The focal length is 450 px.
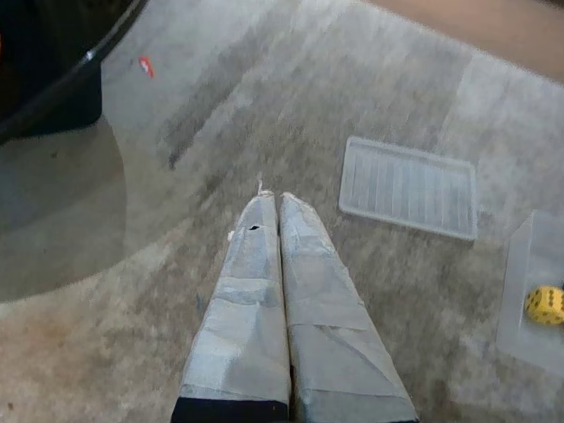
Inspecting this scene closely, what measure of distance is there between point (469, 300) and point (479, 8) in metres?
0.87

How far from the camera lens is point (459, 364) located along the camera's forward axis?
2.555 ft

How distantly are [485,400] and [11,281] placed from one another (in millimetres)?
806

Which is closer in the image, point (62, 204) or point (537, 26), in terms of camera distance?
point (62, 204)

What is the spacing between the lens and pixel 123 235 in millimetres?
792

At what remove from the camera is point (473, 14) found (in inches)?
50.68

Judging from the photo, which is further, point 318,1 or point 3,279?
point 318,1

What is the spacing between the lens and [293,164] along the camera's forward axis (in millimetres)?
937

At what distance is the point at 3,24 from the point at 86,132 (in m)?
0.50

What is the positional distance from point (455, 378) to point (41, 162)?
839mm

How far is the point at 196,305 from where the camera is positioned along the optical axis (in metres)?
0.75

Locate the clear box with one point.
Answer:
(560, 239)

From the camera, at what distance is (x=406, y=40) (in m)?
1.18

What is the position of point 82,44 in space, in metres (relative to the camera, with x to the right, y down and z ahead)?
(-0.184, -0.154, 0.407)

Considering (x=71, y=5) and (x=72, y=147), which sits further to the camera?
(x=72, y=147)

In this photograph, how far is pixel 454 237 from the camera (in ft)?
2.98

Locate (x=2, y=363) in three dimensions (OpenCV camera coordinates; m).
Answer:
(-0.433, 0.235, 0.647)

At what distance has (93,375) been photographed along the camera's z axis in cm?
66.5
